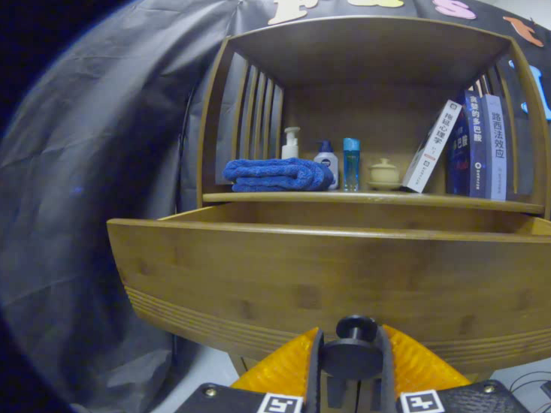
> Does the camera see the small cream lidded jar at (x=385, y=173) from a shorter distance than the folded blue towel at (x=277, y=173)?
nope
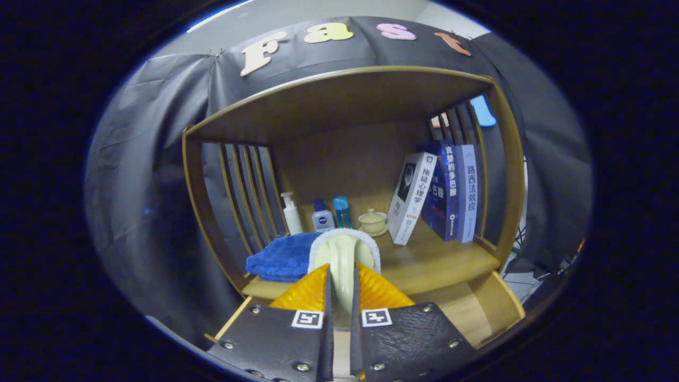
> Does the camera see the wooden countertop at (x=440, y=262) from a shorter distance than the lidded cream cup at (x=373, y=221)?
yep
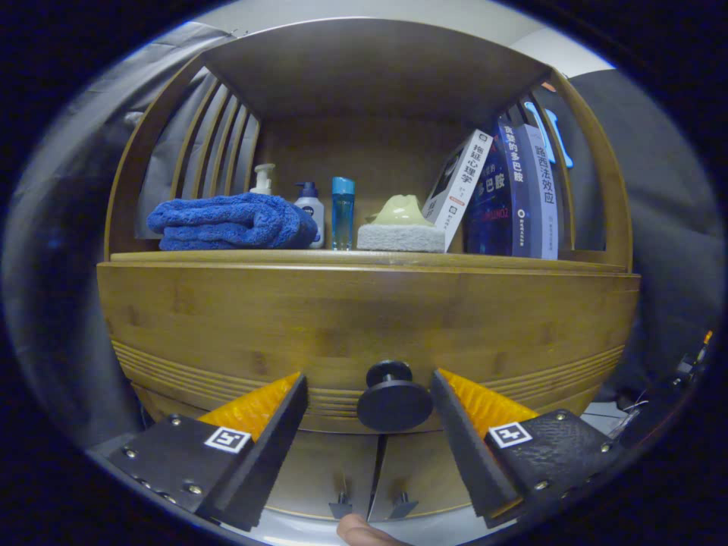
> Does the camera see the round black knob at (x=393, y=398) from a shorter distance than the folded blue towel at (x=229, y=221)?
yep
